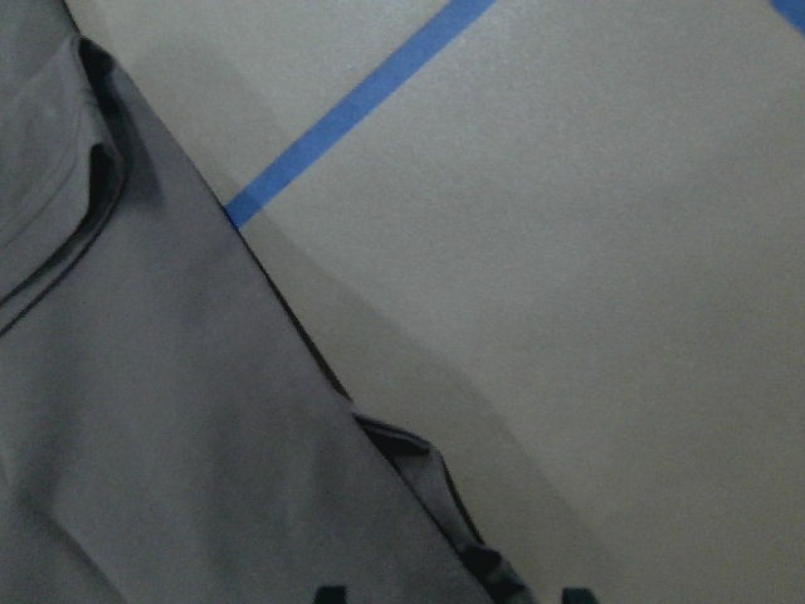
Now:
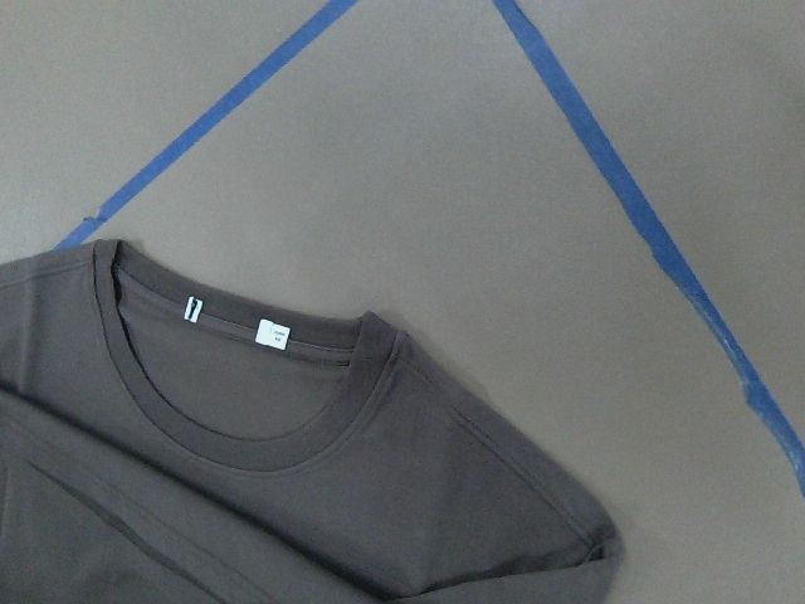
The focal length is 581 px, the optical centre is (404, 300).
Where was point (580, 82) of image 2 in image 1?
out of view
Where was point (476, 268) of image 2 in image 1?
[776, 456]
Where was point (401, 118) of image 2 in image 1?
[588, 189]
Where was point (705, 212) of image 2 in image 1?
out of view
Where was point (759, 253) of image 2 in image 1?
out of view
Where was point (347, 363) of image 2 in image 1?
out of view
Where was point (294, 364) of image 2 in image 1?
out of view
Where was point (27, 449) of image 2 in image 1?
out of view
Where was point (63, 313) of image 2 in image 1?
out of view
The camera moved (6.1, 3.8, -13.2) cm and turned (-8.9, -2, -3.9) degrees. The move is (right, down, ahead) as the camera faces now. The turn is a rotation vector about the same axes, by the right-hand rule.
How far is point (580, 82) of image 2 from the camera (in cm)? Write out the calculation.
Same point in image 1: out of view, so can't triangulate
Depth by eye ≈ 25.6 cm
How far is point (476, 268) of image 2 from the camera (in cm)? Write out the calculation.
Same point in image 1: (776, 456)
Lens distortion: small
Without the rotation = (776, 456) rotated by (8.9, 2, 3.9) degrees = (784, 390)
Disparity in x = 784 - 476 = 308 px
Pixels from centre = 784 - 404 = 380 px
Depth = (focal length × move right - pixels from centre × move ahead) / disparity = (581 × 6.1 - 380 × (-13.2)) / 308 = (3544.1 - (-5016)) / 308 = 8560.1 / 308 = 27.8 cm
